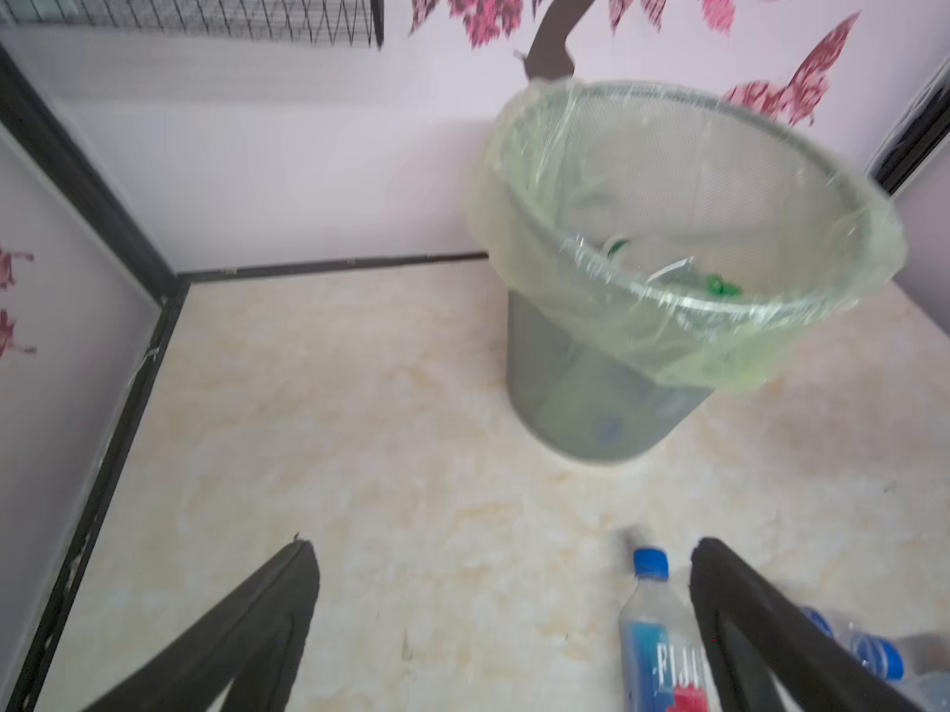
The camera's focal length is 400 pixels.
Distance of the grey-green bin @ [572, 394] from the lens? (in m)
0.359
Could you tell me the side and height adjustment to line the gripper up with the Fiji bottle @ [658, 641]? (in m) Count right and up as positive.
[0.128, -0.257]
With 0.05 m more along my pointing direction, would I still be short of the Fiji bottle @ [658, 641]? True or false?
True.
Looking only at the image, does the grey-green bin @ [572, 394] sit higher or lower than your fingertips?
Higher.
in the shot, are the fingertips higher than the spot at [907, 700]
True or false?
True.
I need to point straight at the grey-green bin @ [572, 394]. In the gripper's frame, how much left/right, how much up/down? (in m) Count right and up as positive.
[0.069, -0.116]
